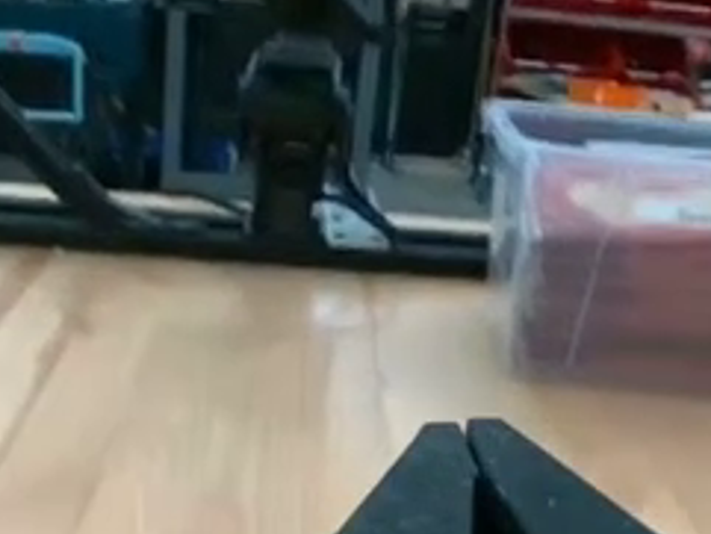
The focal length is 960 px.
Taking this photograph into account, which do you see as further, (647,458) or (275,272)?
(275,272)

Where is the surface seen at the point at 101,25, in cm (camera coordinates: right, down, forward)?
(-69.0, -65.7, 260.8)

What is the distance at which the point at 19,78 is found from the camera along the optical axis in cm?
262.1

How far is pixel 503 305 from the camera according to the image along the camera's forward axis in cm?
61.3

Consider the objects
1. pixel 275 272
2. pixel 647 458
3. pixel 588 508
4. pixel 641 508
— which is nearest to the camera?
pixel 588 508

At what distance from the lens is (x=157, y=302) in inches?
25.66

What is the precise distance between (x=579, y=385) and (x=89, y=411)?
29.2 centimetres

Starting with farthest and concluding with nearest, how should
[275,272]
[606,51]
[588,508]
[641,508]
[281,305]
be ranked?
[606,51] → [275,272] → [281,305] → [641,508] → [588,508]

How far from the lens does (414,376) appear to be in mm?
577

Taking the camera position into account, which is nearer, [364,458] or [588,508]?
[588,508]

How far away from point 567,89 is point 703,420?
2896 millimetres

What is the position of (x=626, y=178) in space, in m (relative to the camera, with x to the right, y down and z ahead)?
(0.151, -0.049, 0.529)

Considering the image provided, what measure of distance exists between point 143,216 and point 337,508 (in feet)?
1.233

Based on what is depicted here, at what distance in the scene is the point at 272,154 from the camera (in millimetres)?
734

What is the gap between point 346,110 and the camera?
0.720 meters

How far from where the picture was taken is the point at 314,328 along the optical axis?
63.3 cm

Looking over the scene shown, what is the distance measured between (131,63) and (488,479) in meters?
2.702

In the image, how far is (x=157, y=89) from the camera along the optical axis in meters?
2.757

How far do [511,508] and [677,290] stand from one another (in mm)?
507

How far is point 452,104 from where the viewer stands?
4.364 m

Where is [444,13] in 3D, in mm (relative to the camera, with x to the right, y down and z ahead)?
(52, -149, 563)

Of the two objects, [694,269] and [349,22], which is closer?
[349,22]

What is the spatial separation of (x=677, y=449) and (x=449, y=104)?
3.947 m
